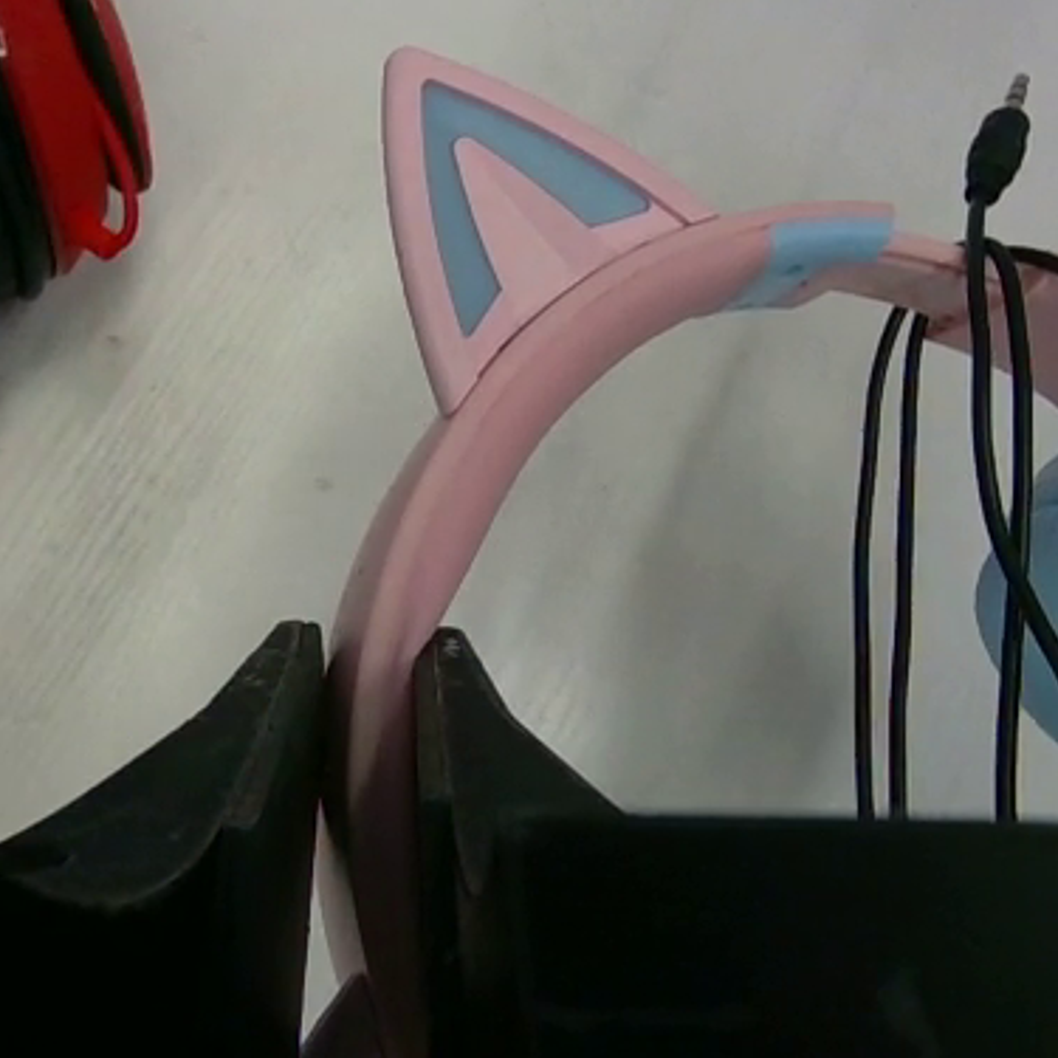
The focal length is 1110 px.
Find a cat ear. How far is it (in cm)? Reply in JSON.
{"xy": [512, 198], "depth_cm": 15.0}
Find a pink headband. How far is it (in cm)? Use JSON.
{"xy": [551, 255], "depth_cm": 15.0}
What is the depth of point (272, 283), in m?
0.283
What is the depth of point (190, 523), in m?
0.270
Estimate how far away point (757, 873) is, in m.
0.033
